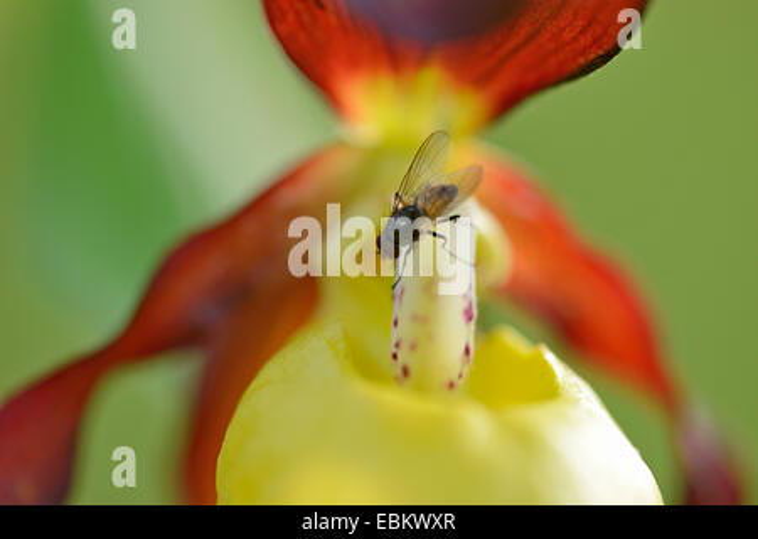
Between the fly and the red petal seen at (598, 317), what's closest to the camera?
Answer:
the fly
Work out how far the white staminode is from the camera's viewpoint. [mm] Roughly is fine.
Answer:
101 mm
